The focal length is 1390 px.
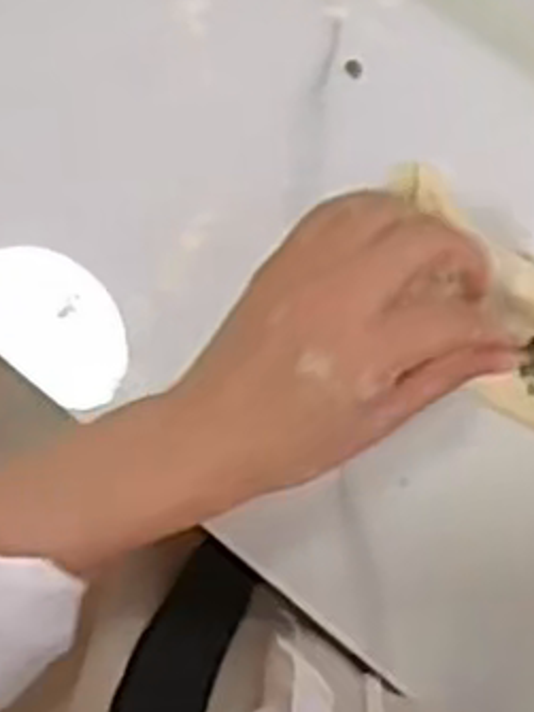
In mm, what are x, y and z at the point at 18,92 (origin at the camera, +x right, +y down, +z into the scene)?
(-103, -109, 577)

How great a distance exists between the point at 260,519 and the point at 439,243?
0.150m

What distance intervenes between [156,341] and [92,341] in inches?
1.01

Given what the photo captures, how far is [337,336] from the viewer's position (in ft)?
1.545

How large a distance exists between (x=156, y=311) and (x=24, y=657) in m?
0.173

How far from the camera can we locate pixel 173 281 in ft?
1.878

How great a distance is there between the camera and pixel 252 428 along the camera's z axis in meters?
0.467

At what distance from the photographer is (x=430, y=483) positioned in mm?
568

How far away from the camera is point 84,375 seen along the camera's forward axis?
0.569 m

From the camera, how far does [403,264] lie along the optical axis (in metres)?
0.475

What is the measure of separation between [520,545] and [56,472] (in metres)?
0.201

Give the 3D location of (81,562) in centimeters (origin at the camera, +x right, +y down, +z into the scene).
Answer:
(-5.7, 6.3, 45.4)

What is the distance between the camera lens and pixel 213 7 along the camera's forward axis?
56.6 centimetres

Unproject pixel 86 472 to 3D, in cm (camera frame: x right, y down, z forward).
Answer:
(-5.8, 3.7, 46.5)

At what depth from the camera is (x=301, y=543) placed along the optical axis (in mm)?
571

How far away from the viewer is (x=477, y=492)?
0.566 meters

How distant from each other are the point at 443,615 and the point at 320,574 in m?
0.053
